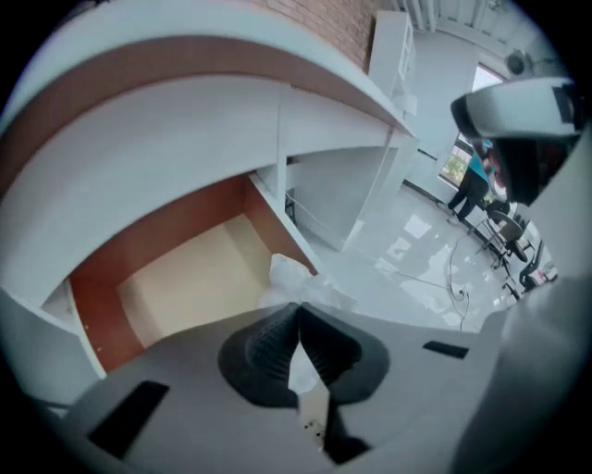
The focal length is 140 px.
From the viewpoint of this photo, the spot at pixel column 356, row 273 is 84.2 cm away.
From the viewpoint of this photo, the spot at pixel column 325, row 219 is 87.5 cm away.
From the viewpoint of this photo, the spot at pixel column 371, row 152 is 50.0 cm away.
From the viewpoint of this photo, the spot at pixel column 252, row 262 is 21.9 cm away.
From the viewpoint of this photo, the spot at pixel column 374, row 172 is 54.0 cm away.
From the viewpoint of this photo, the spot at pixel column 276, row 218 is 17.2 cm away.
